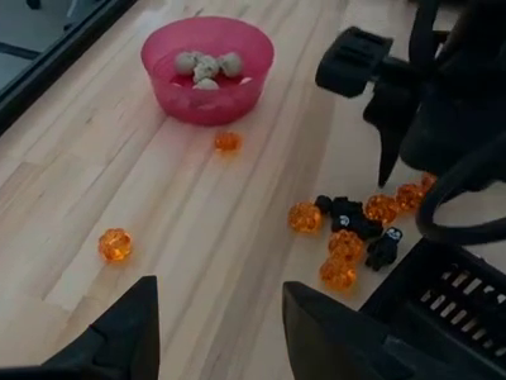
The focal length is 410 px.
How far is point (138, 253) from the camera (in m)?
0.293
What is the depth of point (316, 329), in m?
0.089
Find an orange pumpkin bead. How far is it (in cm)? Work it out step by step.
Pixel: (382, 208)
Edge pixels: (365, 202), (396, 214)
Size in the image = sqrt((396 - 365)^2 + (214 - 202)^2) = 33 px
Actual size ≈ 2.3 cm
Depth = focal length * actual size / size in the image = 410 * 2.3 / 33 = 28.6 cm
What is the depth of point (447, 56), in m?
0.215
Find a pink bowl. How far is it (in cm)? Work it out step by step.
Pixel: (213, 36)
Edge pixels: (147, 70), (267, 70)
Size in the image = 267 - 147 = 120 px
Actual size ≈ 10.8 cm
Depth = focal length * actual size / size in the image = 410 * 10.8 / 120 = 36.9 cm
